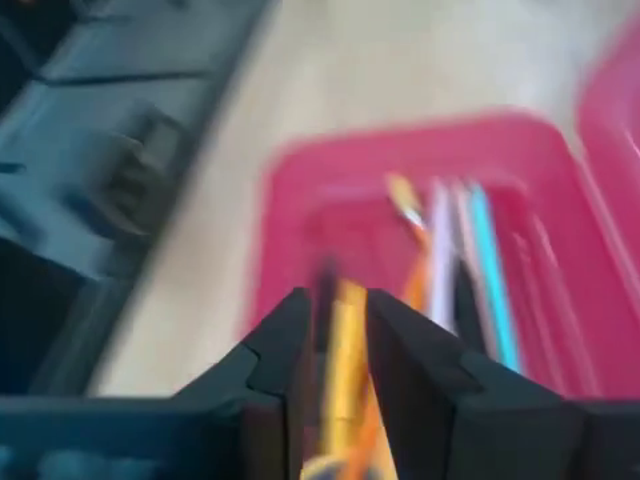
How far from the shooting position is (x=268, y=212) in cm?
20.1

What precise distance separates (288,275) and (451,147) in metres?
0.101

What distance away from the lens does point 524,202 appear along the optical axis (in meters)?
0.214

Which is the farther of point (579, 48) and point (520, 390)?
point (579, 48)

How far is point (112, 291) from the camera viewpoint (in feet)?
0.772

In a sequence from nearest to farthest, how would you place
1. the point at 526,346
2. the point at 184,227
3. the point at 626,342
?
1. the point at 626,342
2. the point at 526,346
3. the point at 184,227

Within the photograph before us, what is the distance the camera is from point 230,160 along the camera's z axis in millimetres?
284

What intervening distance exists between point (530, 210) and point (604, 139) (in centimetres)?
4.4

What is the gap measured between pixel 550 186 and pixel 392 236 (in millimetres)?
75

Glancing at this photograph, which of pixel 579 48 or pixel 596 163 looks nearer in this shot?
pixel 596 163

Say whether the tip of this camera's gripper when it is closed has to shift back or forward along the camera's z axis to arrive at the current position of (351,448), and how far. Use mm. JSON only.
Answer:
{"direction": "forward", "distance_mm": 39}

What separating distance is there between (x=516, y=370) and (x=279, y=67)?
27.1 cm

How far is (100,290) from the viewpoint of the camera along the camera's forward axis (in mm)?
239

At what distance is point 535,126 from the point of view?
0.650ft

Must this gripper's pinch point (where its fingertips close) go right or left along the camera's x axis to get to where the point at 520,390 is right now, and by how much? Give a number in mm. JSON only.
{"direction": "right", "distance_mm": 22}

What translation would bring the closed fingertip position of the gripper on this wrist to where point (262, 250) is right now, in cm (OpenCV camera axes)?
(-3.2, -1.5, 8.1)

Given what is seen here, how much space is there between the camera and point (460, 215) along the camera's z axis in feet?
0.652

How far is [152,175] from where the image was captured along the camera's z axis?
9.75 inches

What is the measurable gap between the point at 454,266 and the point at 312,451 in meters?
0.092

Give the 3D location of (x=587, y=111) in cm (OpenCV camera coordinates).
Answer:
(11.4, -5.5, 18.9)

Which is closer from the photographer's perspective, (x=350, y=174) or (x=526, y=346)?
(x=526, y=346)

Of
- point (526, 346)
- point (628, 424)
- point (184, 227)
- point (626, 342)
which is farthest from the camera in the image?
point (184, 227)

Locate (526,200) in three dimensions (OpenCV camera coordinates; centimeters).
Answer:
(10.0, -1.9, 21.4)

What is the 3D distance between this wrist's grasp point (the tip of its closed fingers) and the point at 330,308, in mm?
84

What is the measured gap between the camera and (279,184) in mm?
211

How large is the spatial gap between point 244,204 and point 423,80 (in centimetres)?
14.4

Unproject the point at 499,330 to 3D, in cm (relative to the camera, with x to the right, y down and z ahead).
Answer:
(6.8, 3.4, 16.7)
